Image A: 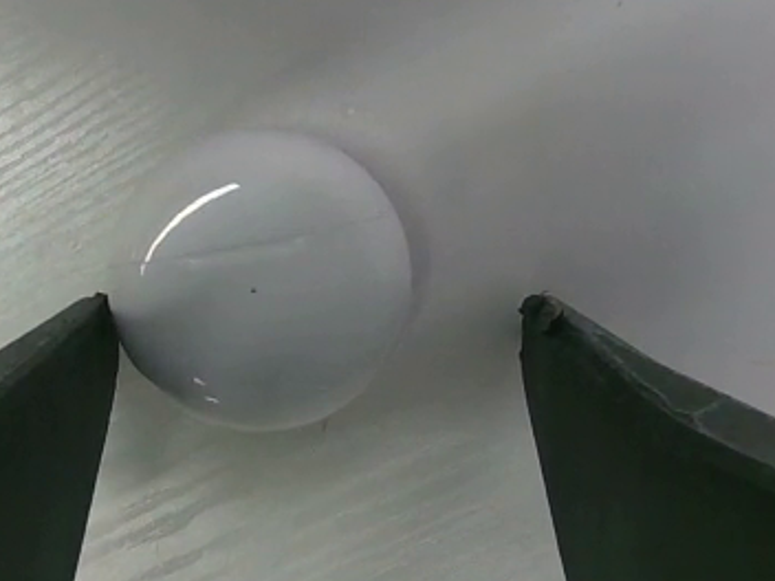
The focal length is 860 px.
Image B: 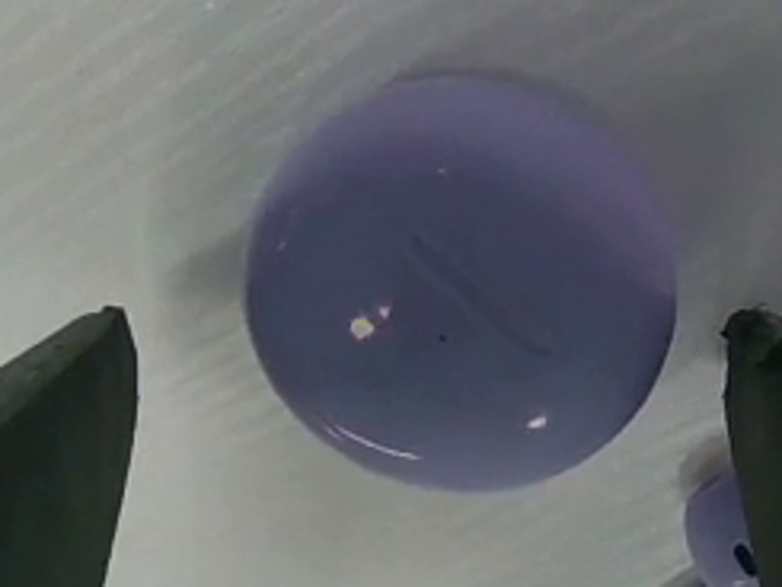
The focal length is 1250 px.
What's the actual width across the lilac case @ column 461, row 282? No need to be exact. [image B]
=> ~5cm
